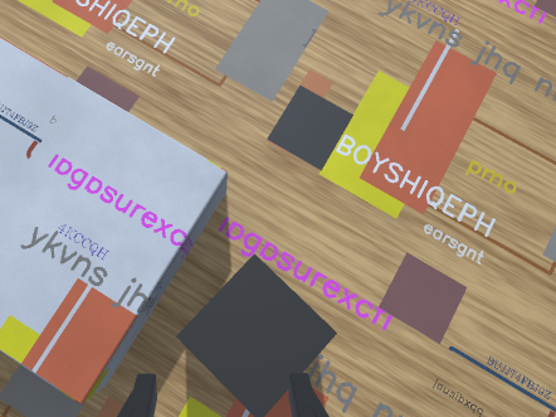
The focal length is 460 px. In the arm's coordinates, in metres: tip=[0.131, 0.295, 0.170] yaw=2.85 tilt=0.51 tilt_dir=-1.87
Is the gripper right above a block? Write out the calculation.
Block: at (255, 337)
Where the gripper would land: (222, 354)
Gap right in the image ~ 0.017 m
Gap up in the image ~ 0.008 m
Image right, in the arm's axes = (cos(yaw), sin(yaw)) = (cos(2.85), sin(2.85)) = (-0.958, 0.287)
Image up, in the arm's axes = (-sin(yaw), cos(yaw)) = (-0.287, -0.958)
Move = gap right * image right + gap up * image up = 0.017 * (-0.958, 0.287) + 0.008 * (-0.287, -0.958) = (-0.019, -0.003) m
New position = tip + move = (0.131, 0.295) + (-0.019, -0.003) = (0.112, 0.292) m
Length of the move = sqrt((-0.019)**2 + (-0.003)**2) = 0.019 m
Lined up (within 0.02 m)? 0.019 < 0.02, so yes
